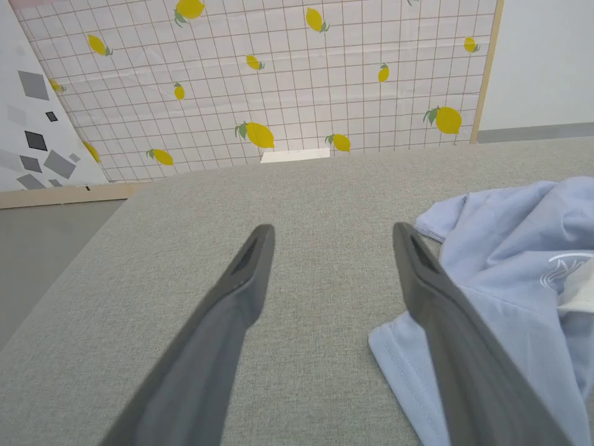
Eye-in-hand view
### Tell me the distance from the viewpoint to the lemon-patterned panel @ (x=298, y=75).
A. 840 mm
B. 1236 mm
A

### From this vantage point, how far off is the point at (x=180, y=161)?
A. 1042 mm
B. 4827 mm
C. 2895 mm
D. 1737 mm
A

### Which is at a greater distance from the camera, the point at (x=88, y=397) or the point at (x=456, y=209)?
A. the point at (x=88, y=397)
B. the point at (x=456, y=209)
B

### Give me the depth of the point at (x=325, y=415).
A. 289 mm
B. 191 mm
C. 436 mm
B

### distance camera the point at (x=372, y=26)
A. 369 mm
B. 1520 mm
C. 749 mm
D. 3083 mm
C

